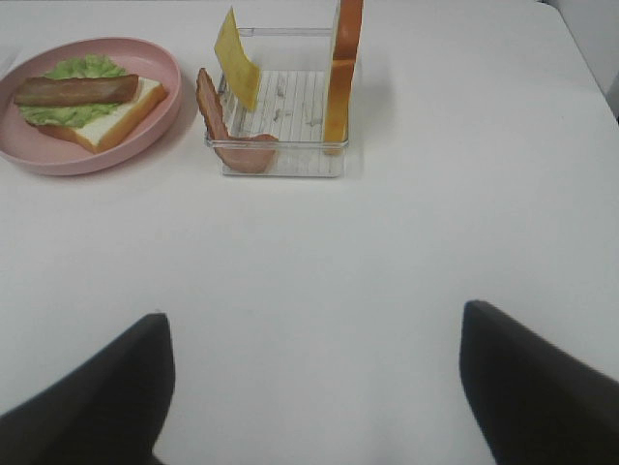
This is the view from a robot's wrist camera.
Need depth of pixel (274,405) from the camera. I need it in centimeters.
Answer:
about 33.5 cm
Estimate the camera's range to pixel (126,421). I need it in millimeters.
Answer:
about 93 mm
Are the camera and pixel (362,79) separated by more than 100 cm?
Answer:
no
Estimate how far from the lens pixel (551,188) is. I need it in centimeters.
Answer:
about 45.1 cm
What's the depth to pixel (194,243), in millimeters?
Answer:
about 422 mm
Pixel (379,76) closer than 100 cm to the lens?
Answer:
yes
